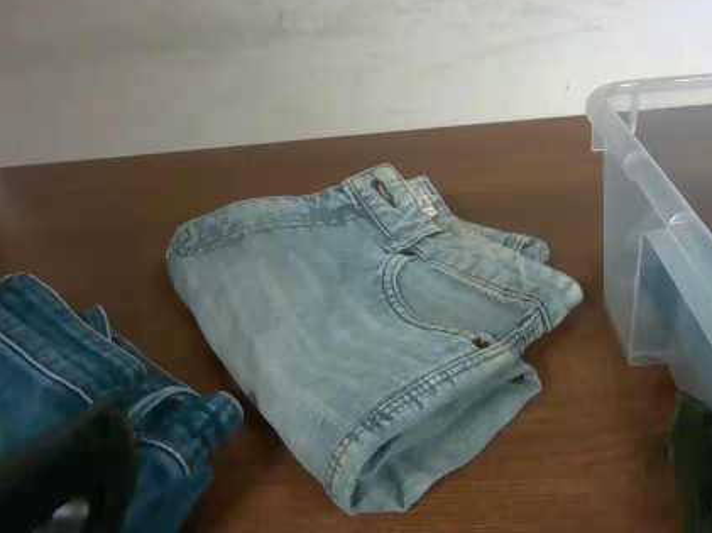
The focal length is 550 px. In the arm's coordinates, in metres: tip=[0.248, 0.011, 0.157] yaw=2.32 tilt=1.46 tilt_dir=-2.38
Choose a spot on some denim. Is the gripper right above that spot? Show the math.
Denim: pixel (372, 305)
Going straight down, the gripper lands: below the picture
Offset right in the picture ≈ -0.035 m
Offset up in the picture ≈ 0.193 m
Picture right, in the arm's axes = (cos(yaw), sin(yaw)) = (cos(2.32), sin(2.32)) = (-0.681, 0.732)
Picture up, in the arm's axes = (-sin(yaw), cos(yaw)) = (-0.732, -0.681)
Move = offset right · picture right + offset up · picture up = -0.035 · (-0.681, 0.732) + 0.193 · (-0.732, -0.681) = (-0.117, -0.157) m
Target = tip + move = (0.248, 0.011) + (-0.117, -0.157) = (0.131, -0.146) m
Distance to move = √((-0.117)² + (-0.157)²) = 0.196 m
Lined up (within 0.02 m)? 0.196 ≥ 0.02, so no
